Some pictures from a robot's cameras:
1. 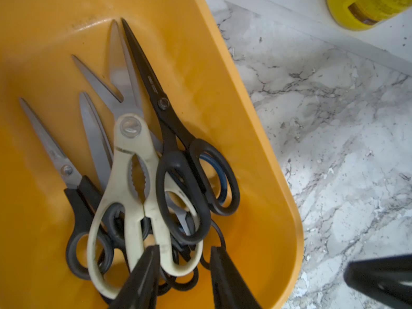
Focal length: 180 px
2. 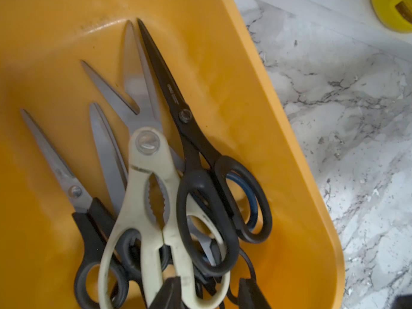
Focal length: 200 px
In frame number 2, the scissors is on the left.
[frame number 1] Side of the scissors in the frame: left.
